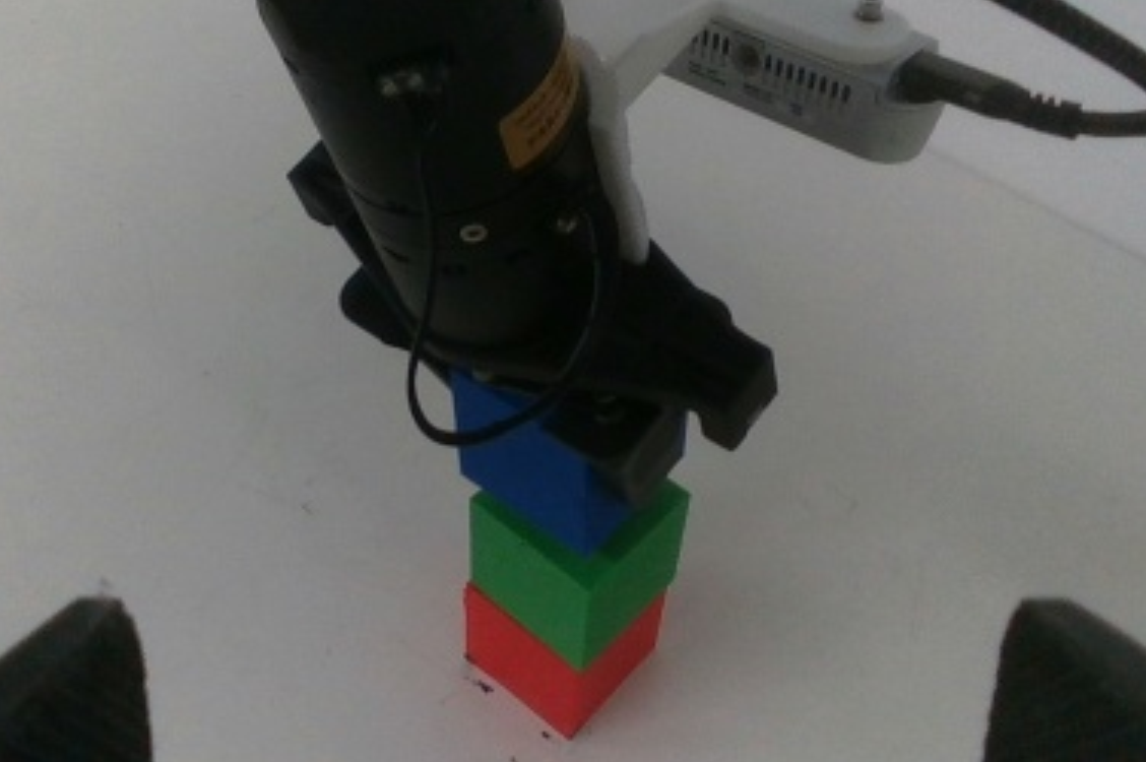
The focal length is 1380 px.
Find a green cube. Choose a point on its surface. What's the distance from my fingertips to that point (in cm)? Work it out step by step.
Where the fingertips would meet: at (571, 702), depth: about 11.9 cm
Green cube: at (577, 595), depth: about 41.3 cm
Ahead = object depth - fingertip depth = 41.3 - 11.9 = 29.4 cm
Right of the fingertips: about 1.8 cm
Down from the fingertips: about 4.7 cm
Straight-line distance = sqrt(ahead^2 + right^2 + down^2) = sqrt(29.4^2 + 1.8^2 + 4.7^2) = 29.8 cm
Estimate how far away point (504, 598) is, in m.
0.449
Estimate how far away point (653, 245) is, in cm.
32.6
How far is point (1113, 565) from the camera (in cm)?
53.5
